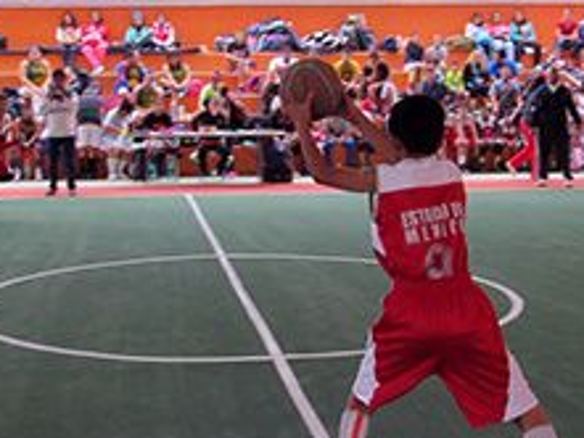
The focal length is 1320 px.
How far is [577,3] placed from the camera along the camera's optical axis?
1158 inches

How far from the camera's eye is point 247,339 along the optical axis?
8.03 m

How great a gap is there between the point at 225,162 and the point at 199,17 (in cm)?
604

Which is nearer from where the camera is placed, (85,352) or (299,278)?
(85,352)

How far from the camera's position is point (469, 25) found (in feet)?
93.2

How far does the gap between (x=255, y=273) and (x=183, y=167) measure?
43.0ft

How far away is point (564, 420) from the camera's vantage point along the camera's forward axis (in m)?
5.96

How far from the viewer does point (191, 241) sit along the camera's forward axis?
13.5 m

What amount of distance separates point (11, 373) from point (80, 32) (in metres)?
21.0

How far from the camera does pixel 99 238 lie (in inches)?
539

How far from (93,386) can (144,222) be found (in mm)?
8785

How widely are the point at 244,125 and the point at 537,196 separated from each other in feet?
21.3

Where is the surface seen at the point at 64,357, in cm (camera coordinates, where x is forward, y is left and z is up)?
(748, 129, -79)

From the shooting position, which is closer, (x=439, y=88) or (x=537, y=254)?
(x=537, y=254)

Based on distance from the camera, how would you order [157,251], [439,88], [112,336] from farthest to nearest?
[439,88], [157,251], [112,336]

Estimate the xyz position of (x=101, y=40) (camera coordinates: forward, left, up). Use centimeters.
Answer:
(2692, 386, 361)

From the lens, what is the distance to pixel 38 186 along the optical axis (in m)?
21.6

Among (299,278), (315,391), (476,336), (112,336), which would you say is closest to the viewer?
(476,336)

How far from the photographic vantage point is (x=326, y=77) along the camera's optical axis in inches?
179

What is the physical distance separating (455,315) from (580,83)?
71.2 feet

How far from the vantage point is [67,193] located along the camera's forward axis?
1983 centimetres

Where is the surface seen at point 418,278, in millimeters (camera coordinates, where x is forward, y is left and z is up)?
(4481, -431, -203)

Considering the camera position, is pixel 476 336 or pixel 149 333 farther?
pixel 149 333
